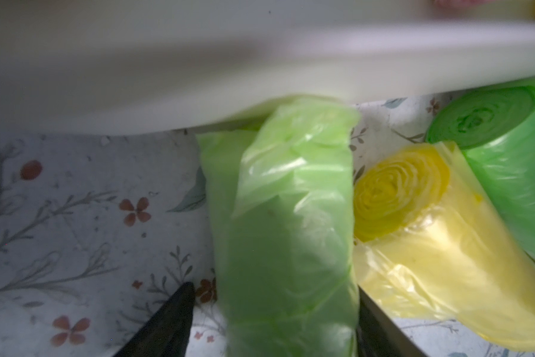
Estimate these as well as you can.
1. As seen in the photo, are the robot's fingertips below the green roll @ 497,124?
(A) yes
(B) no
A
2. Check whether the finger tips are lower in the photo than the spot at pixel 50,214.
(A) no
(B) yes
B
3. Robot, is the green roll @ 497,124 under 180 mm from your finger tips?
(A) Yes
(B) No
A
